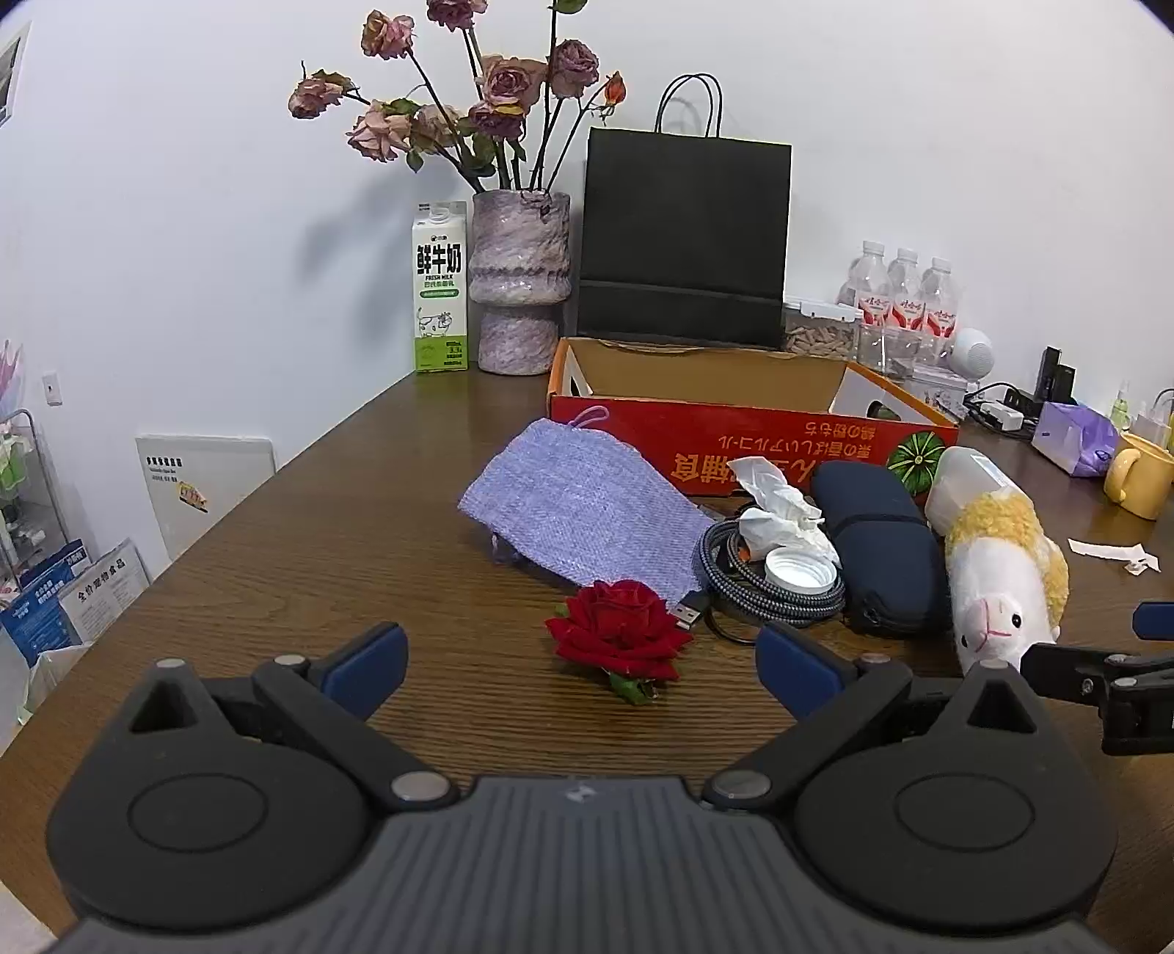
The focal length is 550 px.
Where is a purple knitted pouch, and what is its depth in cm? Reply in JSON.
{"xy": [587, 507], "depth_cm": 30.5}
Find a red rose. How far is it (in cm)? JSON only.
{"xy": [619, 635], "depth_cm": 22.1}
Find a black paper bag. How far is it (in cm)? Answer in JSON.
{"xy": [685, 243], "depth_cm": 61.5}
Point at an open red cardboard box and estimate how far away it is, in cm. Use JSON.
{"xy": [733, 434], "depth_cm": 37.2}
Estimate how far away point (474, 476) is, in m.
0.419
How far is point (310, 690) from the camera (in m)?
0.080
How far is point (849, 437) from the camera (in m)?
0.370
